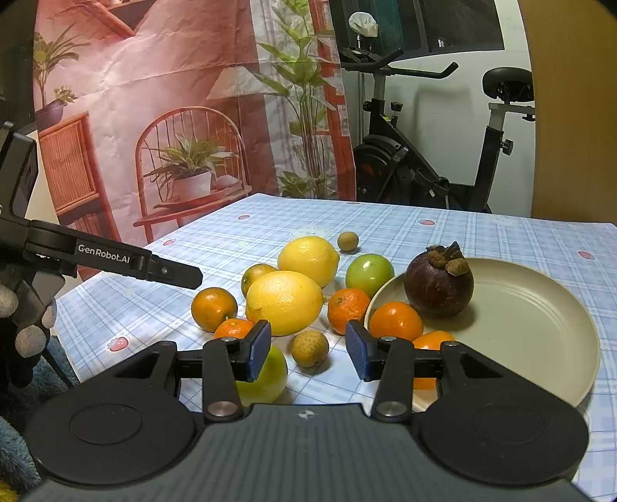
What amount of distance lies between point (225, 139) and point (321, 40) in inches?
24.27

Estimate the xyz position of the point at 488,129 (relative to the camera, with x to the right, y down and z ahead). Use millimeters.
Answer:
(613, -420, 755)

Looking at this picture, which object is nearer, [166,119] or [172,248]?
[172,248]

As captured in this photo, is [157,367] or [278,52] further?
[278,52]

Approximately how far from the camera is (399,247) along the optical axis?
1.189ft

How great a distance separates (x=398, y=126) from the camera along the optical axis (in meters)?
1.396

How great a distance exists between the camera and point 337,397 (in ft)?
0.575

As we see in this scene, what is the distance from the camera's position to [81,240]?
4.98 inches

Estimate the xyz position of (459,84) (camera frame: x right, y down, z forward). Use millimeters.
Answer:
(694, -771, 997)

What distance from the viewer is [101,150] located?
72.8cm

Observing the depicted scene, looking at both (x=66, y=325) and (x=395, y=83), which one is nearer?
(x=66, y=325)

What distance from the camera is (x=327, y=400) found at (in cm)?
17.4

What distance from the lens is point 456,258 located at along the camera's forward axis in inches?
8.04

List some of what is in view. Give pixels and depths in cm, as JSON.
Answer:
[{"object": "mangosteen", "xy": [439, 284], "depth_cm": 20.1}, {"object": "plate", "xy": [540, 309], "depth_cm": 19.0}, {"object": "worktop", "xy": [501, 239], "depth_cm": 33.9}]

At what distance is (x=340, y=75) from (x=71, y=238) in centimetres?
127.0

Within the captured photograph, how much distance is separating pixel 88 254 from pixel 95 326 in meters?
0.223

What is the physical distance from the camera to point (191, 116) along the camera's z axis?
86.2 centimetres

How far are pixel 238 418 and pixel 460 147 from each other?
55.93 inches
